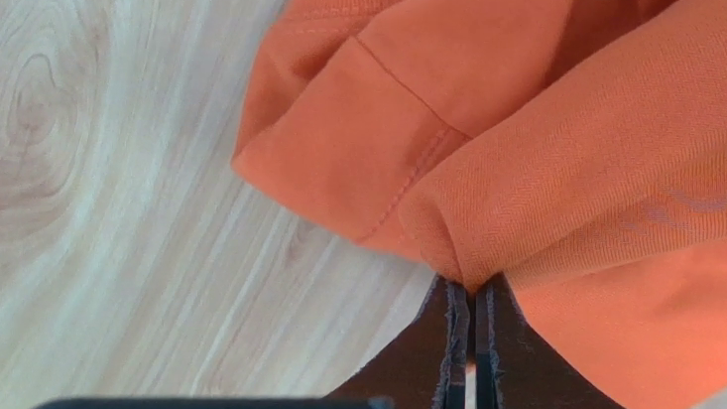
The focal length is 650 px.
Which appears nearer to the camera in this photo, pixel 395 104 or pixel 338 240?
pixel 395 104

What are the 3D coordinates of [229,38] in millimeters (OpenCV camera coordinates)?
(-44, -56, 228)

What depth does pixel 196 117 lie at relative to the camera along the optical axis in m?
0.24

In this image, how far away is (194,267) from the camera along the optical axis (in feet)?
0.84

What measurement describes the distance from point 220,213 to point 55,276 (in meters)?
0.07

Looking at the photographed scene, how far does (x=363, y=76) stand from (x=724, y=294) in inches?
5.69

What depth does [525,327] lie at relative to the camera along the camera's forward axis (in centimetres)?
10.2

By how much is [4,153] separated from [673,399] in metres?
0.26

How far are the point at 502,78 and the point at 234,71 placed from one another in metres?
0.09

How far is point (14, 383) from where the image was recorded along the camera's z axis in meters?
0.28

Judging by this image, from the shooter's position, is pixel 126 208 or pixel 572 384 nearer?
pixel 572 384

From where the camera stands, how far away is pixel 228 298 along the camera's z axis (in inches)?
10.12

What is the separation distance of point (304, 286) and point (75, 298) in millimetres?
88

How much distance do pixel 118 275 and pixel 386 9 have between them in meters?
0.14

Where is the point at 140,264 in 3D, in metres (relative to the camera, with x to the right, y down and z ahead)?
(-0.082, 0.022, 0.259)

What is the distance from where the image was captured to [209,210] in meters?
0.25

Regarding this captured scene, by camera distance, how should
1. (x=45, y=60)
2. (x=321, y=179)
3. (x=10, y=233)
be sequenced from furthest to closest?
(x=10, y=233), (x=45, y=60), (x=321, y=179)

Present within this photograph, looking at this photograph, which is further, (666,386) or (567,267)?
(666,386)

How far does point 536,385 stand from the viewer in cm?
7.9

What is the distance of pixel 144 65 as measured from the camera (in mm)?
236

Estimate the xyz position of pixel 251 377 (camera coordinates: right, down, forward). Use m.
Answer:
(-0.043, 0.069, 0.266)

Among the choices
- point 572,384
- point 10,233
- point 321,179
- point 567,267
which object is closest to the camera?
point 572,384

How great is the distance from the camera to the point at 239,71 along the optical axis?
0.23m
